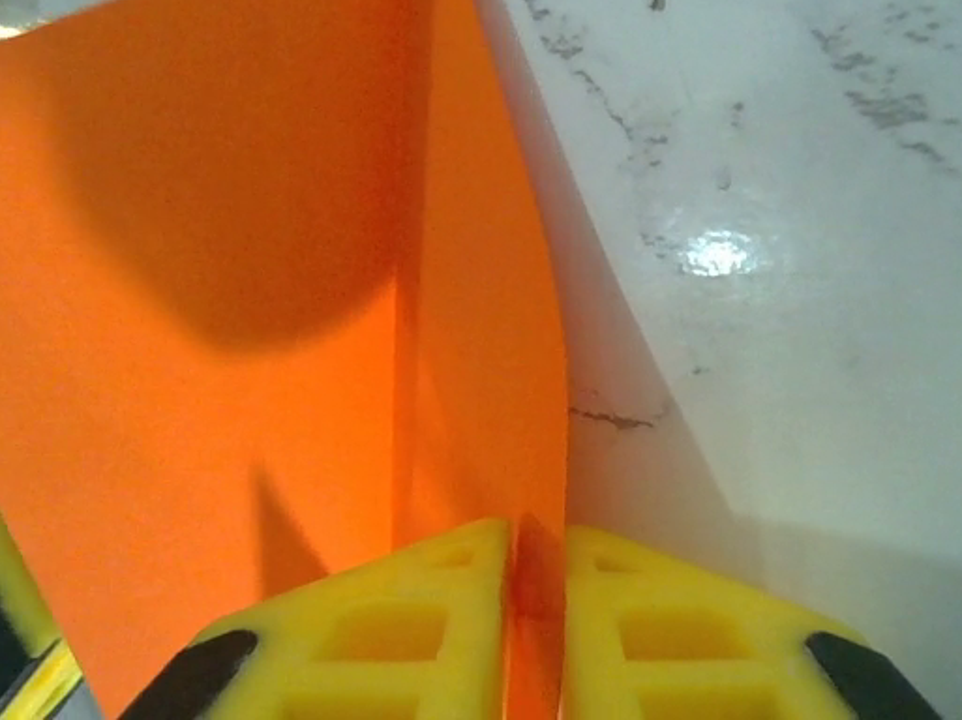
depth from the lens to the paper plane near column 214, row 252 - 10 cm
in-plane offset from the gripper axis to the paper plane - Left 4 cm and up 3 cm
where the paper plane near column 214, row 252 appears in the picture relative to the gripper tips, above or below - Above
